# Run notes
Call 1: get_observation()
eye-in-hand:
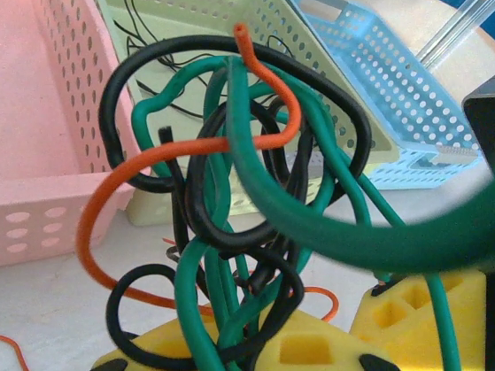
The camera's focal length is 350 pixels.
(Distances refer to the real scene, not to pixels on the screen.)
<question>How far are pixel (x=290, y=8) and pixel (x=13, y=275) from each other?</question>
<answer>0.351 m.</answer>
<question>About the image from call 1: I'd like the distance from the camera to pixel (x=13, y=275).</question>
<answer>0.175 m.</answer>
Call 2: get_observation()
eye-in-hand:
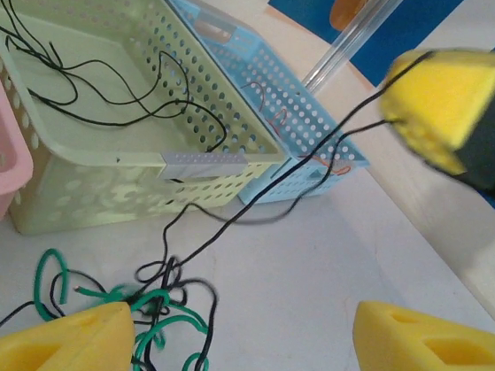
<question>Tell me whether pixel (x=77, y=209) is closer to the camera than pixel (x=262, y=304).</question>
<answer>Yes.</answer>
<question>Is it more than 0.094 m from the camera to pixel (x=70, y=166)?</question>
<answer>Yes.</answer>
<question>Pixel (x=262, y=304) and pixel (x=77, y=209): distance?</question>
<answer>0.168 m.</answer>
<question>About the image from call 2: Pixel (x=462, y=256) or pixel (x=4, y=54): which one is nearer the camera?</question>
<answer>Pixel (x=4, y=54).</answer>
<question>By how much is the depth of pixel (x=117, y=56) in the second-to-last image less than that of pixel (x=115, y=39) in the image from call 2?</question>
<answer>0.235 m.</answer>
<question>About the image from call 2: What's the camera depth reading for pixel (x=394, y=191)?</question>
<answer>0.753 m.</answer>
